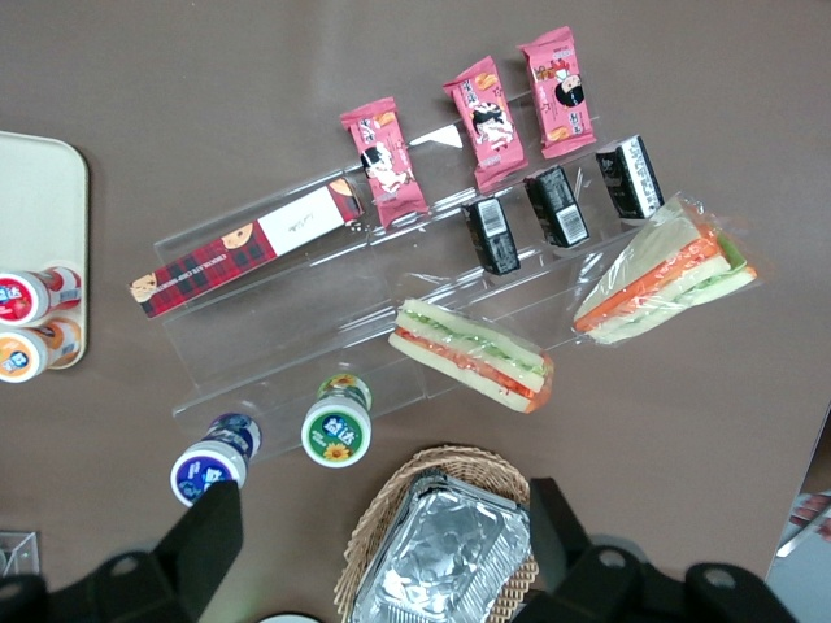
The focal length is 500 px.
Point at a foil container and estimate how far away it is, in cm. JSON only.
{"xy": [456, 552], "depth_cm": 61.4}
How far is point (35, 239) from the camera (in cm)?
57.1
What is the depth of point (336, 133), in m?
0.570
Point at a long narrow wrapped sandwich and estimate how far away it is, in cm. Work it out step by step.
Position in the image: (471, 353)
Edges: (460, 381), (488, 324)
Size in pixels = √((488 - 460)² + (381 - 324)²) = 64 px
Actual size ≈ 5.2 cm
Depth = focal length · actual size / size in pixels = 500 · 5.2 / 64 = 40.6 cm
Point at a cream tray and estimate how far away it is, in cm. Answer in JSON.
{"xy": [39, 195], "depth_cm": 56.3}
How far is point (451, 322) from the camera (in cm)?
42.7
